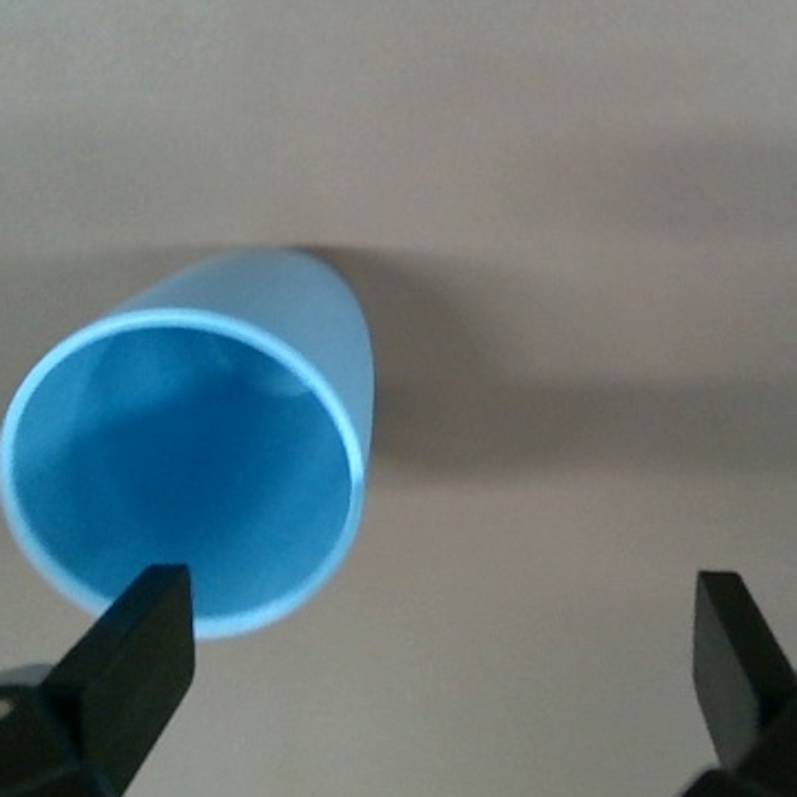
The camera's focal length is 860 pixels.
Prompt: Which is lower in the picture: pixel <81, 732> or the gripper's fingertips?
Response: Pixel <81, 732>

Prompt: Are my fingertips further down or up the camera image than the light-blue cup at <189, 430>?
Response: Down

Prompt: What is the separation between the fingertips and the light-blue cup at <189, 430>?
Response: Around 132 mm

